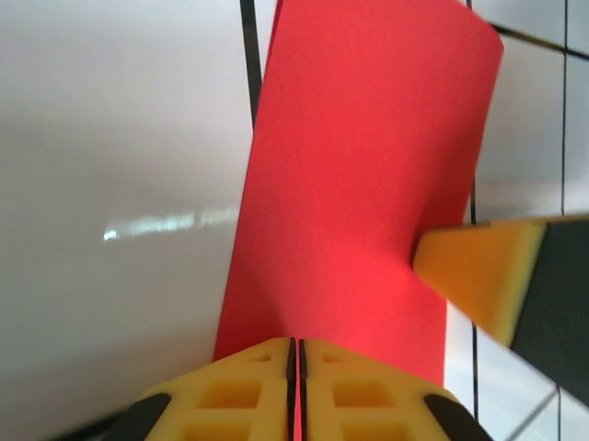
As for the spot at (538, 126) and the spot at (36, 243), the farther away is the spot at (538, 126).
The scene depth at the spot at (480, 337) is 16cm.
Measured in 3D, the distance from the spot at (263, 218) to the spot at (480, 337) is 13cm.
Going straight from the spot at (63, 383) to the spot at (143, 193) covers 4cm.
